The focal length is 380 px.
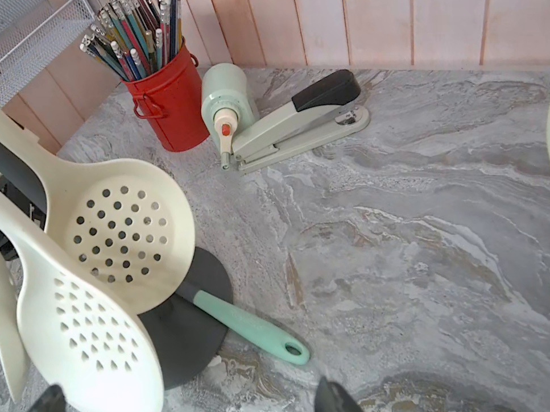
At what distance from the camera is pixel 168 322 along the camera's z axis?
1.182 ft

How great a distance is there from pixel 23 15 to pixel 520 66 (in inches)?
26.60

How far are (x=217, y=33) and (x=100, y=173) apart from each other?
1.495 feet

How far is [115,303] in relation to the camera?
0.203 m

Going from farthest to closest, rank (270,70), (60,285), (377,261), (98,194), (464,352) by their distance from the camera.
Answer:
(270,70) → (377,261) → (464,352) → (98,194) → (60,285)

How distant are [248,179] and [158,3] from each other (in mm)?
219

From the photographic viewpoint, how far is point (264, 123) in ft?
1.415

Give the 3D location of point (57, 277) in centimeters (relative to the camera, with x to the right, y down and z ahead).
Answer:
(-13.1, 4.0, 20.8)

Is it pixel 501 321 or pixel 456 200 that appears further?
pixel 456 200

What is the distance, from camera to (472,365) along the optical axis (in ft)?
0.947

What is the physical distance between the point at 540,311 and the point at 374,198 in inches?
5.52

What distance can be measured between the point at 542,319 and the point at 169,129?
0.405 metres

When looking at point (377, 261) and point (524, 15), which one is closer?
point (377, 261)

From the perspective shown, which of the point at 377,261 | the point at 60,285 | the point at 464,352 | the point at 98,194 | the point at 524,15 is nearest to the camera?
the point at 60,285

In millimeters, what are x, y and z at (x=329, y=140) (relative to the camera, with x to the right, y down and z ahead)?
(54, -69, 443)

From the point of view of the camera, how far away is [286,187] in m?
0.426

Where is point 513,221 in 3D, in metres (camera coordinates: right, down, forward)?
(0.178, 0.010, 0.342)

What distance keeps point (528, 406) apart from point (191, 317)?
243 mm

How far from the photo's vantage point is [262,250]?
1.270ft

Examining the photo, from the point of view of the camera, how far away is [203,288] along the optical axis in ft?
1.210

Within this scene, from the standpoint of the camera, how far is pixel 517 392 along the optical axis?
0.275 meters

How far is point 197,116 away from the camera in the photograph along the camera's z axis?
488mm

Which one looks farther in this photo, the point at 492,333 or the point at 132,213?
the point at 492,333
